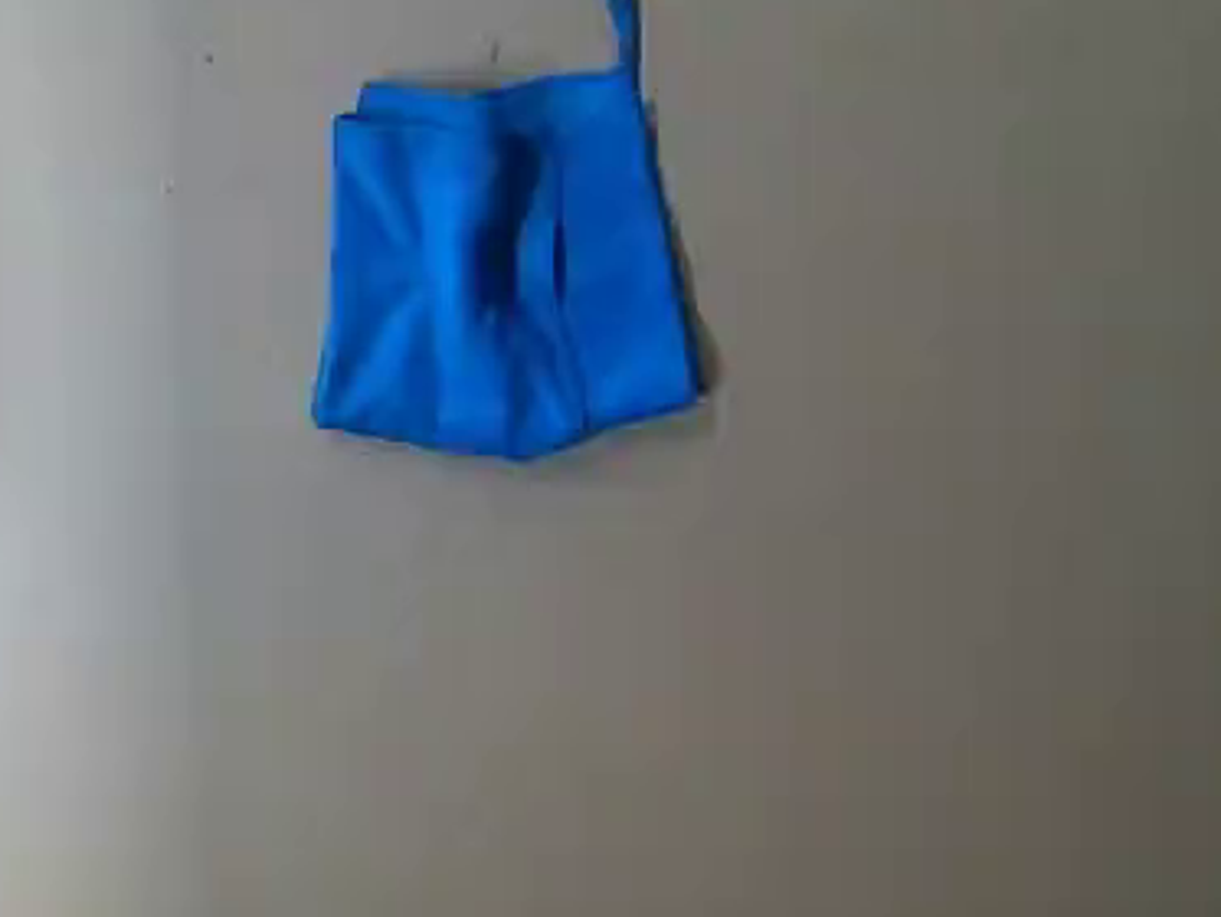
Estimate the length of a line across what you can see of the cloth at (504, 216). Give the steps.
Actual size ≈ 13.8 cm
Edges: (331, 243), (658, 193)
Size in pixels = √((658 − 331)² + (243 − 193)²) = 331 px
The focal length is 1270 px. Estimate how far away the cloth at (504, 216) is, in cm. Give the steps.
Distance from the camera = focal length × actual size ÷ size in pixels = 1270 × 13.8 ÷ 331 = 52.9 cm
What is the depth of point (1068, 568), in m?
0.575
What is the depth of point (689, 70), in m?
0.522
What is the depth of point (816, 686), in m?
0.589
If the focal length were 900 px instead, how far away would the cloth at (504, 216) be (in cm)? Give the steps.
Distance from the camera = focal length × actual size ÷ size in pixels = 900 × 13.8 ÷ 331 = 37.5 cm
